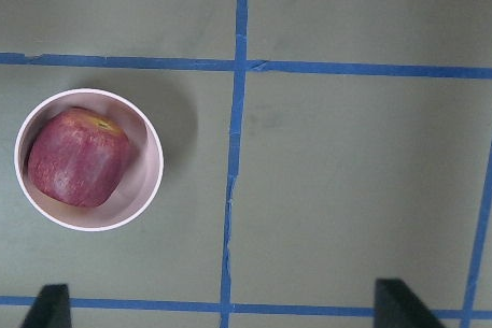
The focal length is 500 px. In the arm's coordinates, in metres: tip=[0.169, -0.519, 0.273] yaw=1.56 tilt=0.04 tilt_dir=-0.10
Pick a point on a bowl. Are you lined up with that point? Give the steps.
Bowl: pixel (135, 191)
Spot straight below the gripper: (199, 130)
Offset right in the picture ≈ -0.057 m
Offset up in the picture ≈ -0.051 m
Picture right, in the arm's axes = (cos(yaw), sin(yaw)) = (cos(1.56), sin(1.56)) = (0.011, 1.000)
Picture up, in the arm's axes = (-sin(yaw), cos(yaw)) = (-1.000, 0.011)
Move = offset right × picture right + offset up × picture up = -0.057 × (0.011, 1.000) + (-0.051) × (-1.000, 0.011) = (0.050, -0.058) m
Goal = tip + move = (0.169, -0.519) + (0.050, -0.058) = (0.219, -0.577) m
Length of the move = √(0.050² + (-0.058)²) = 0.077 m
Lined up (within 0.02 m)? 0.077 ≥ 0.02, so no
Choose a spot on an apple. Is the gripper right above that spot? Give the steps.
Apple: pixel (78, 160)
Spot straight below the gripper: (199, 130)
Offset right in the picture ≈ -0.098 m
Offset up in the picture ≈ -0.012 m
Picture right, in the arm's axes = (cos(yaw), sin(yaw)) = (cos(1.56), sin(1.56)) = (0.011, 1.000)
Picture up, in the arm's axes = (-sin(yaw), cos(yaw)) = (-1.000, 0.011)
Move = offset right × picture right + offset up × picture up = -0.098 × (0.011, 1.000) + (-0.012) × (-1.000, 0.011) = (0.011, -0.098) m
Goal = tip + move = (0.169, -0.519) + (0.011, -0.098) = (0.180, -0.617) m
Length of the move = √(0.011² + (-0.098)²) = 0.099 m
Lined up (within 0.02 m)? 0.099 ≥ 0.02, so no
